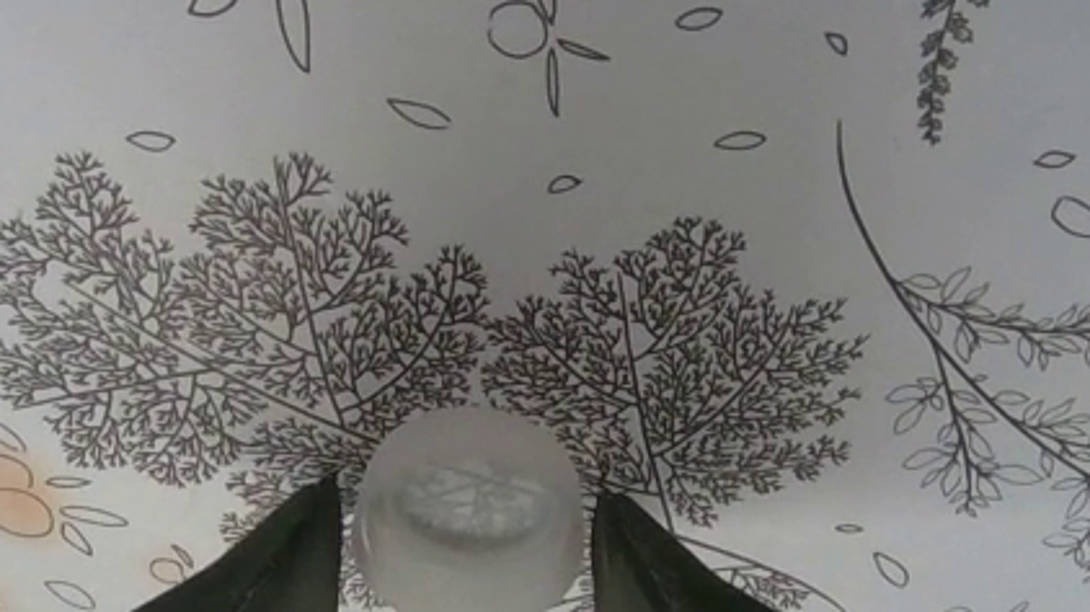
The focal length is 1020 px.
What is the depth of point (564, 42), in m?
0.12
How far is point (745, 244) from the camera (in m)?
0.13
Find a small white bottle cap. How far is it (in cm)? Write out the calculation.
Pixel: (468, 494)
Edges: (355, 519), (582, 519)
Apparent span = 582 - 355 = 227 px
True span ~ 3.2 cm
Depth = focal length * true span / apparent span = 1020 * 3.2 / 227 = 14.4 cm
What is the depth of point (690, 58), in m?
0.12
